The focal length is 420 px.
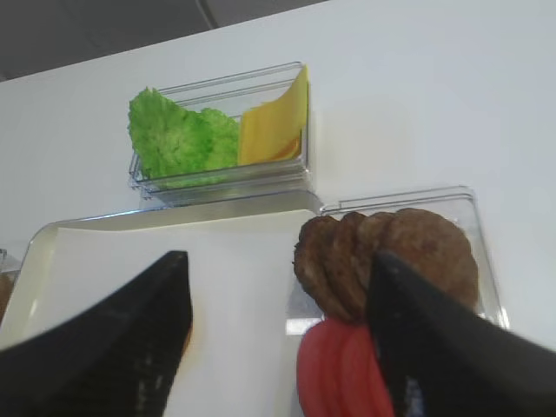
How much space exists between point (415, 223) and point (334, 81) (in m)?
0.251

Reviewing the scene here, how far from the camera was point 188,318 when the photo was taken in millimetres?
121

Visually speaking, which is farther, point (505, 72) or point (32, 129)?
point (32, 129)

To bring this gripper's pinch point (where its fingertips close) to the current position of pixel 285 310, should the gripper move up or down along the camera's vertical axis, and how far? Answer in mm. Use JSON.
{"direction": "down", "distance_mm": 84}

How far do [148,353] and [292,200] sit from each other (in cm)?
36.0

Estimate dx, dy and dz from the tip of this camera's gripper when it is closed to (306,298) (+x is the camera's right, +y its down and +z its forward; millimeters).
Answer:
(25, 73, 281)

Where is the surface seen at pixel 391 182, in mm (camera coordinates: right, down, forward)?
(115, -13, 440)

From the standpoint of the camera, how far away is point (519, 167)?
16.10 inches

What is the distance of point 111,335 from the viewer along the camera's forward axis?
0.240 ft

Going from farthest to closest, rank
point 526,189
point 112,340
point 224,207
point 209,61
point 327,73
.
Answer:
point 209,61 > point 327,73 > point 224,207 > point 526,189 > point 112,340

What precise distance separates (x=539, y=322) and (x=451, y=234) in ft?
0.307

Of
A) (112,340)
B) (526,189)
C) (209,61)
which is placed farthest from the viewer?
(209,61)

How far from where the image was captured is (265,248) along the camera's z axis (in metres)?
0.444

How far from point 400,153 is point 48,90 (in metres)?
0.600

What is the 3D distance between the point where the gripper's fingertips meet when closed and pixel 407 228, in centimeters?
25.0

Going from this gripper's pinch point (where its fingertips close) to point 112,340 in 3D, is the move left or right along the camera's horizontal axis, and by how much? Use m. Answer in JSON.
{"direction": "left", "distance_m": 0.028}

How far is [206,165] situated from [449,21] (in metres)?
0.350

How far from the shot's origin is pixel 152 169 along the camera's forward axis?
461mm

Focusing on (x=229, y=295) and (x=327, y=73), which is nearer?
(x=229, y=295)

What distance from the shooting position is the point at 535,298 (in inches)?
13.69

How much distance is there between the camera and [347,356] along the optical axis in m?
0.306

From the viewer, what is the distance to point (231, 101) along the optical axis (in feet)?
1.736

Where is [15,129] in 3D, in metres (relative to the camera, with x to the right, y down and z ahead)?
(-0.429, -0.106, 0.692)

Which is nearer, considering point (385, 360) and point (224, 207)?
point (385, 360)

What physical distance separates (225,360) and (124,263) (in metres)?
0.174

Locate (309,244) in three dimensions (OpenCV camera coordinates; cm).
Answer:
(2.4, 4.0, 34.5)

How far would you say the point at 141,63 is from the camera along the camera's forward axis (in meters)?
0.682
